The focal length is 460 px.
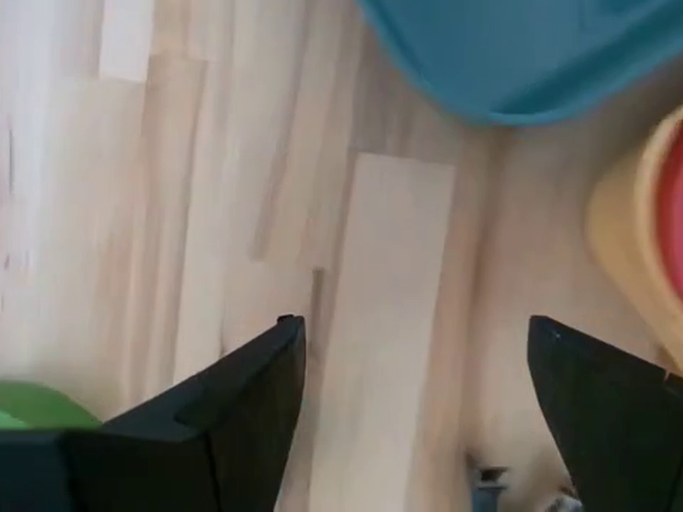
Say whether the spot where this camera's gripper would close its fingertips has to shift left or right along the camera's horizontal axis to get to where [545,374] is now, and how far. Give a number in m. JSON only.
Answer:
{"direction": "right", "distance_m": 0.024}

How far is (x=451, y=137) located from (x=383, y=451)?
0.140 m

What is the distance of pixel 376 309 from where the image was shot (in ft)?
0.654

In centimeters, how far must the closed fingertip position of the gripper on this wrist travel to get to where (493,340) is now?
9.6

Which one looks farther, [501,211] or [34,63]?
[34,63]

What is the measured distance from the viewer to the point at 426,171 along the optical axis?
191 mm

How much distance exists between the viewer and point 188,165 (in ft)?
0.686

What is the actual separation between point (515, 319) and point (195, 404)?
0.509 ft

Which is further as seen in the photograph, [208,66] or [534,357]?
[208,66]

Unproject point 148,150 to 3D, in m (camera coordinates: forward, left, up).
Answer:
(0.212, 0.085, 0.047)

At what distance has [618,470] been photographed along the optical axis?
70 mm

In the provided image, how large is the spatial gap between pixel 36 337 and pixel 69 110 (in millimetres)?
108

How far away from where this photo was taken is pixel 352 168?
0.644ft

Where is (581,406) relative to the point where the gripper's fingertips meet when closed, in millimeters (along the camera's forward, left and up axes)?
(-28, -24, -7)

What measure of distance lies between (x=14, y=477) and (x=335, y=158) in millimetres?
172

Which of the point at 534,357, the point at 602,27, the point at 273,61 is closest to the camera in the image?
the point at 534,357

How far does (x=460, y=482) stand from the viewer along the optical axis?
0.654 feet

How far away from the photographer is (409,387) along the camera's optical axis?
200 mm

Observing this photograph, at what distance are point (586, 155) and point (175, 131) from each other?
17.5 centimetres

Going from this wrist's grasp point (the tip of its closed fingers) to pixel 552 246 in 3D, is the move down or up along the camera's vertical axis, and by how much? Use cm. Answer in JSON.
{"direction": "up", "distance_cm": 2.4}

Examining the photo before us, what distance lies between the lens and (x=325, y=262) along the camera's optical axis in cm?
20.2

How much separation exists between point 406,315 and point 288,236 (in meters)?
0.061

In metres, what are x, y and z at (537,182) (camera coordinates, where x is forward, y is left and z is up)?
(0.183, -0.080, 0.030)

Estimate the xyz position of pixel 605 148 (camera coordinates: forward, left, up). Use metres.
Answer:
(0.177, -0.106, 0.043)

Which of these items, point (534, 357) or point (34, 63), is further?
point (34, 63)

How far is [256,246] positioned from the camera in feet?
0.678

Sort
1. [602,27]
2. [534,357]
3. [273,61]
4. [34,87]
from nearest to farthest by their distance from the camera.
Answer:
[534,357] < [602,27] < [273,61] < [34,87]
